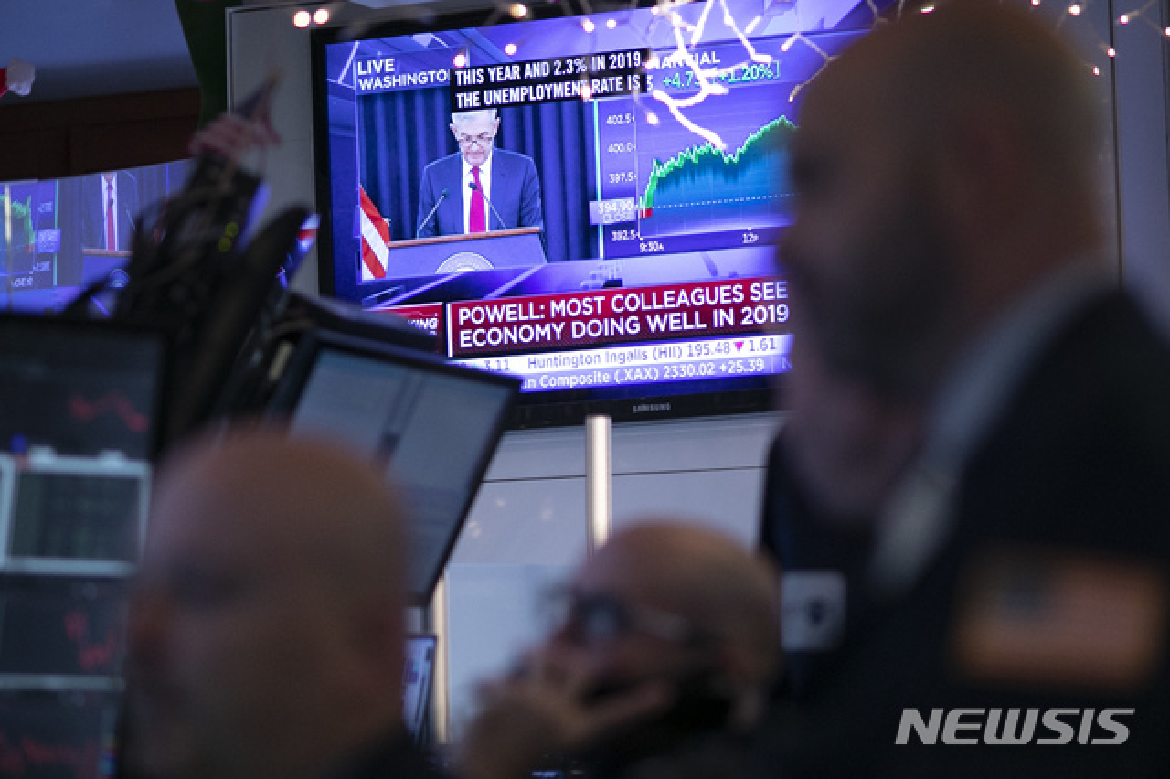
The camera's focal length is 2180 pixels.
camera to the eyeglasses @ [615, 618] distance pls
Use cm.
The eyeglasses @ [615, 618] sits about 194.3 cm away.
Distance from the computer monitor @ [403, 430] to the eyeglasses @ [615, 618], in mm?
Close to 1099 mm.
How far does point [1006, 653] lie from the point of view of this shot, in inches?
66.0 in from the camera.
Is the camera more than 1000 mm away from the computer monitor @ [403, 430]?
yes
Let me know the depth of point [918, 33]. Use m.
Maybe 1.754 m.
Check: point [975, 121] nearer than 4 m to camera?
yes
